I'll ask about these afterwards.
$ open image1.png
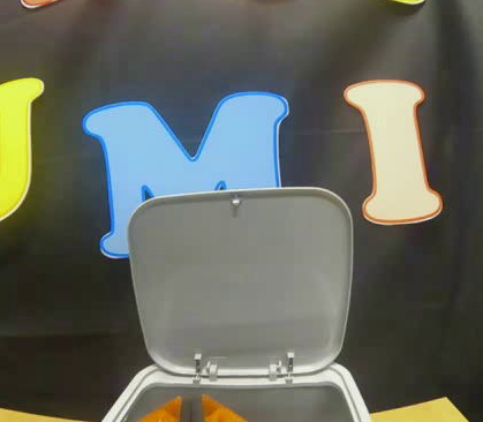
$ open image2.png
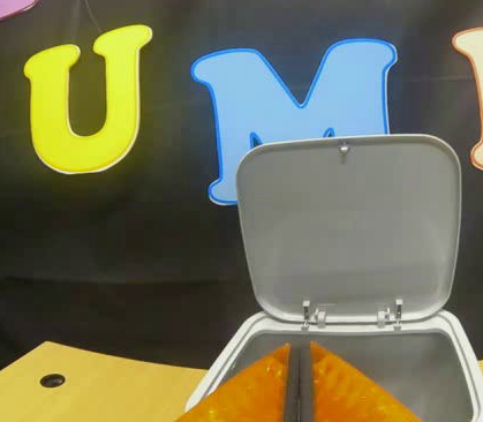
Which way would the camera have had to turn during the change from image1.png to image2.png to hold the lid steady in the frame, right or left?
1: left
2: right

2

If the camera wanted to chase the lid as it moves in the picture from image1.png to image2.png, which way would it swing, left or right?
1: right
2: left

1

